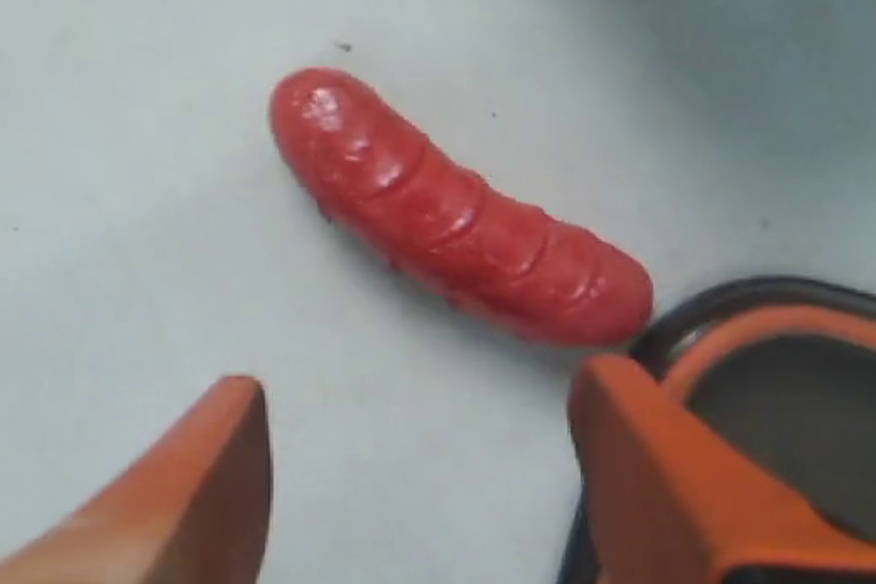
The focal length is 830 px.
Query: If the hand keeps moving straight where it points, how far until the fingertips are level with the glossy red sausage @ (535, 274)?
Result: 60mm
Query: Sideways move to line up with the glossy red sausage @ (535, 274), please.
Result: Right: 23mm
